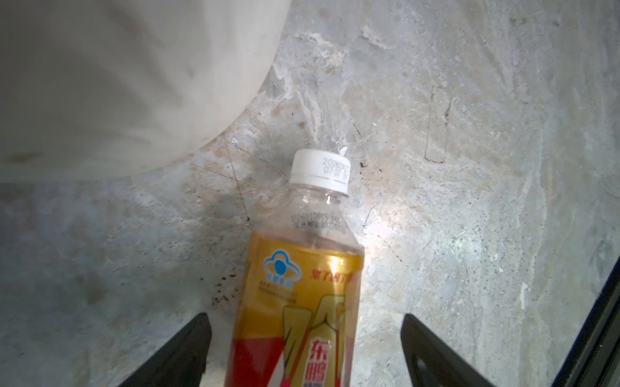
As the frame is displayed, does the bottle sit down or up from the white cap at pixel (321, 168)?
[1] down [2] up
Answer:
[1]
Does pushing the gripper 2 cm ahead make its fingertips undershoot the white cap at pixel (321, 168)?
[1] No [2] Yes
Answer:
[2]
